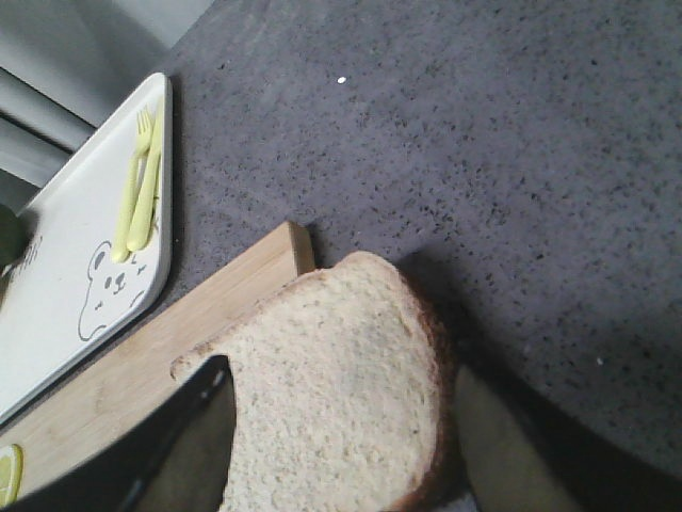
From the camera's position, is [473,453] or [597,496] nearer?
[597,496]

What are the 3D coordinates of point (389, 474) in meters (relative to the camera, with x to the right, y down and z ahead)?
(0.017, 0.075, 0.171)

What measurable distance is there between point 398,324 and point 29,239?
0.56 metres

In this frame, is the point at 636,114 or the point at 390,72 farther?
the point at 390,72

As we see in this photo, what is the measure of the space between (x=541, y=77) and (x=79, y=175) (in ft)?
1.66

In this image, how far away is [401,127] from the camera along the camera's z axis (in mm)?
278

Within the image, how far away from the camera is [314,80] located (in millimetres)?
353

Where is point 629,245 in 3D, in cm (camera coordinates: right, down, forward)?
(10.0, 0.1, 18.1)

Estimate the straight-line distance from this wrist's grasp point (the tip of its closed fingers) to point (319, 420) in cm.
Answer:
8.8

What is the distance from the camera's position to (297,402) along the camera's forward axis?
8.14 inches

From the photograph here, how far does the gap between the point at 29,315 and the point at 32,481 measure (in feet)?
0.68

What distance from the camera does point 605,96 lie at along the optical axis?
208mm

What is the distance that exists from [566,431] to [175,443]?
5.8 cm

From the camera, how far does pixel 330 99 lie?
0.33 m

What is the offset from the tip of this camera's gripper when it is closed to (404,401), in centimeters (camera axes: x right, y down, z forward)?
(2.0, 2.1, 6.1)

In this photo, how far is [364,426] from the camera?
0.18 metres

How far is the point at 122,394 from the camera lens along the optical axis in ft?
1.05

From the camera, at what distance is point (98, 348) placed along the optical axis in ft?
1.31

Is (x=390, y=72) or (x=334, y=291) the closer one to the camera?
(x=334, y=291)

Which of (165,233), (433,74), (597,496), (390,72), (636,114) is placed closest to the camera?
(597,496)

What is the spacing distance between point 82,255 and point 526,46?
0.41m

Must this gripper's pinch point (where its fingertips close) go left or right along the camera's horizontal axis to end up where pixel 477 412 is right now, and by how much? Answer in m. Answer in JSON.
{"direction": "right", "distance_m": 0.023}

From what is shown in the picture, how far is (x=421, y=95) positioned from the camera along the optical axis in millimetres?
278

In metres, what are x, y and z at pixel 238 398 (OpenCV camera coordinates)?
(-0.020, 0.032, 0.108)

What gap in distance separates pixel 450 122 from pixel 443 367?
13.0cm

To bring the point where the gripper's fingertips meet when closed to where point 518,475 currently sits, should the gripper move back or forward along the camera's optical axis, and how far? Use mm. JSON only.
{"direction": "back", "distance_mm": 38}

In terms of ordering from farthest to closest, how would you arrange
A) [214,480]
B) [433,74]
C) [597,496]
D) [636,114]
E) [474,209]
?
[433,74]
[474,209]
[636,114]
[214,480]
[597,496]
